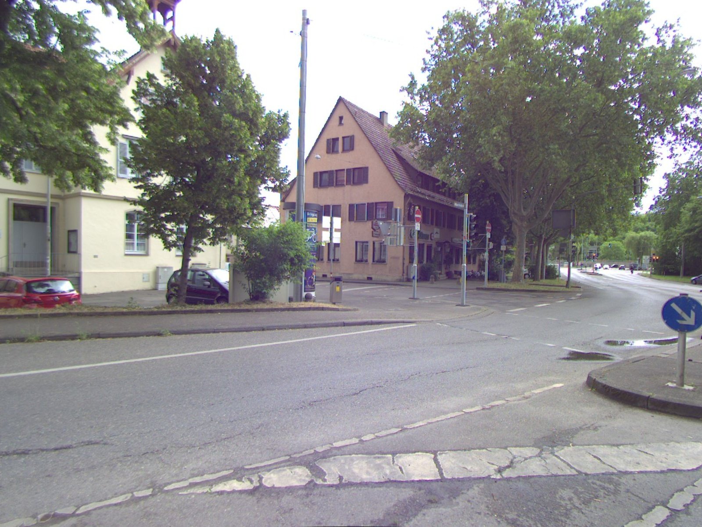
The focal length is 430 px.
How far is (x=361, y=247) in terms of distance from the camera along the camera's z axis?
34.8m

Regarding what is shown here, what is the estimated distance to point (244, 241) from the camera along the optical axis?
41.0ft

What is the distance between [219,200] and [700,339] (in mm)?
10964

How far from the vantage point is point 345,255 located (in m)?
35.3

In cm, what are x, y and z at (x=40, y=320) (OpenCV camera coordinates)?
(-602, 106, 842)

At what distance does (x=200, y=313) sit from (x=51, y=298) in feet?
19.2

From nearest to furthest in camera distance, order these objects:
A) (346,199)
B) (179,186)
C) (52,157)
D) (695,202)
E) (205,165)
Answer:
(179,186)
(205,165)
(52,157)
(346,199)
(695,202)

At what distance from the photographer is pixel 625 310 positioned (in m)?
14.6

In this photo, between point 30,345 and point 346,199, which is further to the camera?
point 346,199

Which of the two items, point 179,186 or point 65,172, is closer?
point 179,186

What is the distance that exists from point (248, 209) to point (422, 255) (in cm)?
2553

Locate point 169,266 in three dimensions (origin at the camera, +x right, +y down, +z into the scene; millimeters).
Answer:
(-9847, 147, 23437)

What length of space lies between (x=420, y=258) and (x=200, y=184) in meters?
26.6

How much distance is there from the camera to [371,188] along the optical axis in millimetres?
33964

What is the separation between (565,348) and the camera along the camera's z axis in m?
7.99

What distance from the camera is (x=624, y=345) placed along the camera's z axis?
8.30m

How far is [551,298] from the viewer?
64.2 feet

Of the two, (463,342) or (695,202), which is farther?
(695,202)

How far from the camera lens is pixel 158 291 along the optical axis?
70.5 feet

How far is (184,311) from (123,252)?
14.2 metres

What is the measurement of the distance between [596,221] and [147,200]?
51.0 metres

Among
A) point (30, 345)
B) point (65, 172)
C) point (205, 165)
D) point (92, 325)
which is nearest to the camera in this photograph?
point (30, 345)

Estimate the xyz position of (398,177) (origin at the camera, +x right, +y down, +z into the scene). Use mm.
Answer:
(3651, -6430, 33559)
